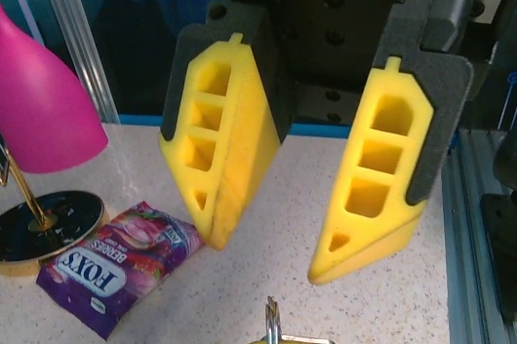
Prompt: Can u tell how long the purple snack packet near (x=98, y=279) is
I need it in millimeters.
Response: 150 millimeters.

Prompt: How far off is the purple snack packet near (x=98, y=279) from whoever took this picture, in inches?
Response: 15.3 inches.

